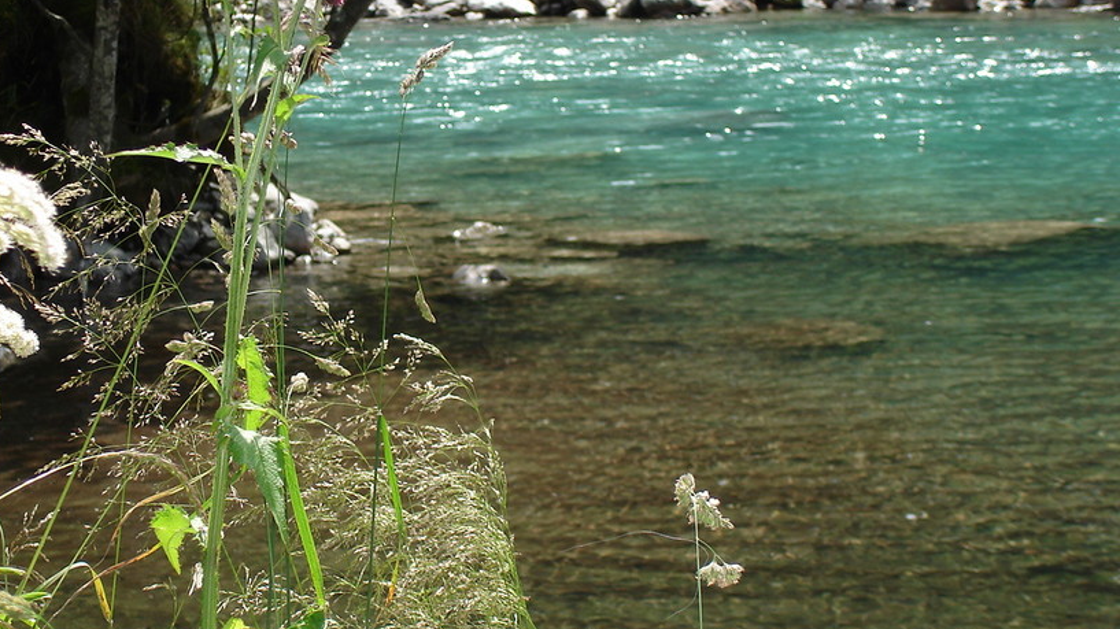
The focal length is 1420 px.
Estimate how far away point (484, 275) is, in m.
7.039
